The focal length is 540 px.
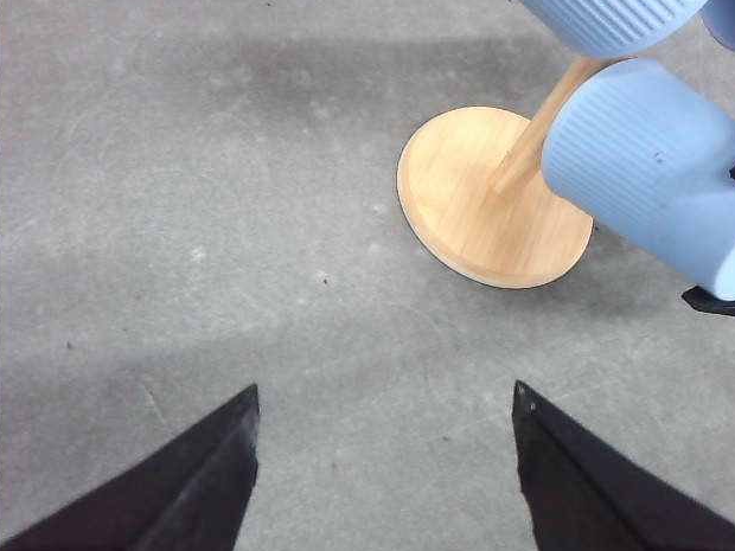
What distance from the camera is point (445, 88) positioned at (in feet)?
1.461

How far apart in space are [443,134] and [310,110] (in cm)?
10.3

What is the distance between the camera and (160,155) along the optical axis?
14.41 inches

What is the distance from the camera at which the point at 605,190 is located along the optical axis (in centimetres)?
24.8

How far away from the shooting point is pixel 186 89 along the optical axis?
392 millimetres

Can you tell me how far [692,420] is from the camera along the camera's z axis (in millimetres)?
363

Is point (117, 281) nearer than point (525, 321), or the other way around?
point (117, 281)

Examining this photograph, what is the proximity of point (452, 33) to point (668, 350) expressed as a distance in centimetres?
31.6

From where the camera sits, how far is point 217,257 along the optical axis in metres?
0.344

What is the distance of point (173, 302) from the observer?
0.327 metres

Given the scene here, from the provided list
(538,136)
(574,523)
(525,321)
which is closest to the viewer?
(574,523)

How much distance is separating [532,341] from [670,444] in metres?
0.111

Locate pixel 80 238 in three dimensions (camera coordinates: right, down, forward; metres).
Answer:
(-0.172, -0.022, 0.332)

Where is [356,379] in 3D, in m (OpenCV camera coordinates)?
(-0.007, 0.064, 0.329)

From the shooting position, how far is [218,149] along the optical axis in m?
0.377

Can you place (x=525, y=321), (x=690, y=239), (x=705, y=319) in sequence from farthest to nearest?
1. (x=705, y=319)
2. (x=525, y=321)
3. (x=690, y=239)

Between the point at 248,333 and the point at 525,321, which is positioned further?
the point at 525,321

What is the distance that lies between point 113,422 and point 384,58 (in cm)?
33.4

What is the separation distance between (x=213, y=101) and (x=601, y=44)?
0.891 ft

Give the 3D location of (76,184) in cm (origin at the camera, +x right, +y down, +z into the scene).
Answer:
(-18.2, -5.7, 34.5)

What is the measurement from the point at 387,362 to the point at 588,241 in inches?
7.52

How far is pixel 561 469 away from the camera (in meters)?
0.094

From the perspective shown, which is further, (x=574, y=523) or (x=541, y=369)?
(x=541, y=369)
